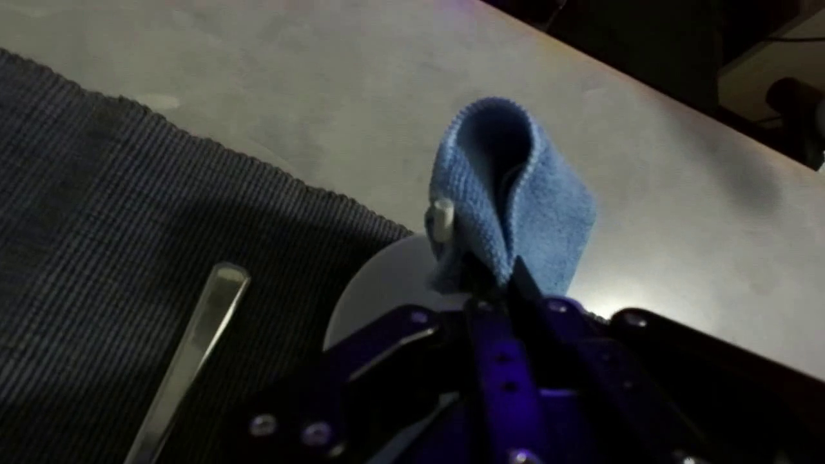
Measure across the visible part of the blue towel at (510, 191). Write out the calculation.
True size ~ 5.4 cm
Edge pixels: (509, 278), (512, 102)
Apparent size = sqrt((512 - 509)**2 + (278 - 102)**2) = 176 px
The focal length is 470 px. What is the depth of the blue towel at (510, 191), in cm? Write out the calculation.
Depth = focal length * true size / apparent size = 470 * 5.4 / 176 = 14.4 cm
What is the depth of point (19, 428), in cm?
16.7
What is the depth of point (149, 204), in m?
0.20
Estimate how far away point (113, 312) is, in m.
0.19
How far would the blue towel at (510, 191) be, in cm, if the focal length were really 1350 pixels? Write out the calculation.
Depth = focal length * true size / apparent size = 1350 * 5.4 / 176 = 41.4 cm
